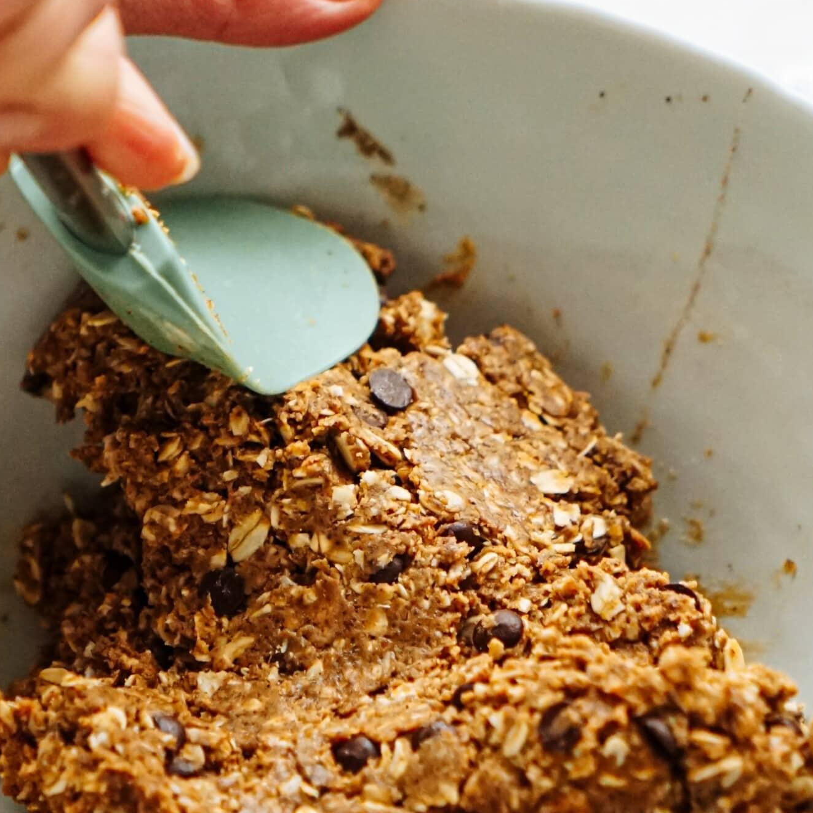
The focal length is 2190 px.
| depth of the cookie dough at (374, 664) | 0.416 m |
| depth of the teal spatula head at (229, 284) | 0.462 m |
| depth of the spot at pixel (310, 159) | 0.487 m |
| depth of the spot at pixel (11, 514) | 0.496 m |
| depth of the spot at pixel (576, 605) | 0.411 m |
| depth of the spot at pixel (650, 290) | 0.473 m |
